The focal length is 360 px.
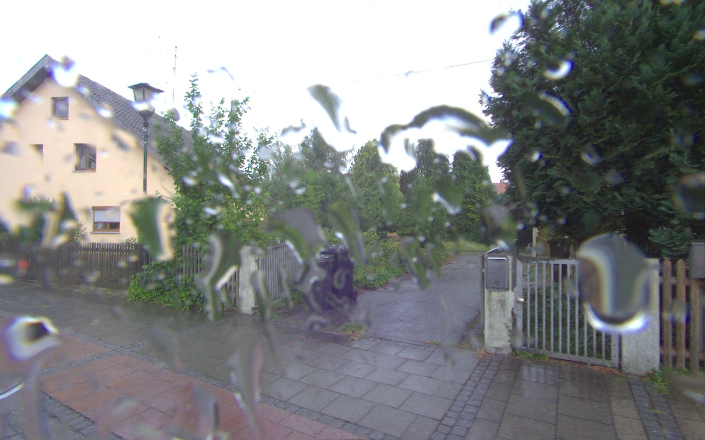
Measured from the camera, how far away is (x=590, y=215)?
394 centimetres

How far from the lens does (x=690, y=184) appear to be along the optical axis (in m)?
3.31

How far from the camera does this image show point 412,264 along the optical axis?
35.2ft

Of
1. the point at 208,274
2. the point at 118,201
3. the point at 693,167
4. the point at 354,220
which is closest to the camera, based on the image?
the point at 693,167

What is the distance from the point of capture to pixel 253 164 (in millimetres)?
7278

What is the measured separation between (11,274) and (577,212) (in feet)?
43.9

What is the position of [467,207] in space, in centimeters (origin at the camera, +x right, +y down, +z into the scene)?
(1215, -194, 3822)

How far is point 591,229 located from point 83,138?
1901 centimetres

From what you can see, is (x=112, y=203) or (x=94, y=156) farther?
(x=94, y=156)

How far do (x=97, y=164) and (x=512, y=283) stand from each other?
20170 millimetres

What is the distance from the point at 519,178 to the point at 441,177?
116ft

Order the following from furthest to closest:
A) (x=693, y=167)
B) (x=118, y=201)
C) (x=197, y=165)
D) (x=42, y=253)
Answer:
(x=118, y=201), (x=42, y=253), (x=197, y=165), (x=693, y=167)

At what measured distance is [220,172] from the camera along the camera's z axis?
261 inches

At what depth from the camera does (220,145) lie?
7606 mm

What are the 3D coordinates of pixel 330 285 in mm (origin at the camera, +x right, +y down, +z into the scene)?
(-403, 997, 6382)

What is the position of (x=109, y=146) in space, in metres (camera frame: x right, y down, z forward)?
(-10.58, -3.37, 15.64)

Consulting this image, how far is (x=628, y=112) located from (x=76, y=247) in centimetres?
1087

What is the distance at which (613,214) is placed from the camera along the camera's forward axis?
375 centimetres

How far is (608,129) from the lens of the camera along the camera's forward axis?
3.62 meters

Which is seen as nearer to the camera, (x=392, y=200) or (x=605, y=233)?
(x=605, y=233)

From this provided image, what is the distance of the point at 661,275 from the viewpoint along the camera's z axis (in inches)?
132

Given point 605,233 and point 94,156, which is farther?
point 94,156

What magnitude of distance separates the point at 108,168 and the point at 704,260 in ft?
61.3
